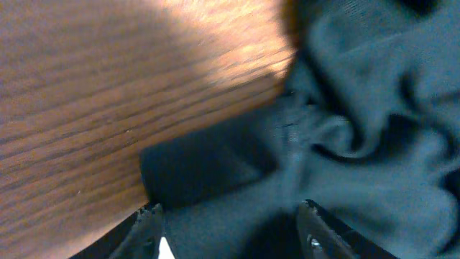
quick check: the grey garment at <348, 147> left or right of the tool tip
right
Along the gripper's own up/down axis, how far is the grey garment at <348, 147> from the gripper's pointing line?
up 0.4 centimeters
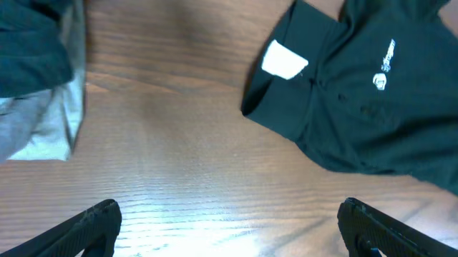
quick check: the grey garment at <51, 143> left or right of the tool tip
left
